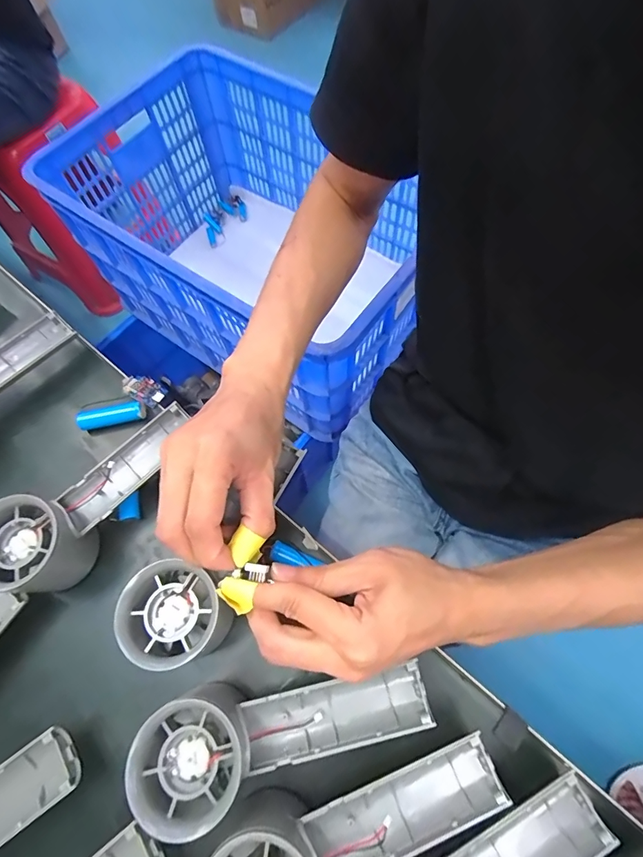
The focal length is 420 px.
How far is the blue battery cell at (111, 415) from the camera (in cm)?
33.7
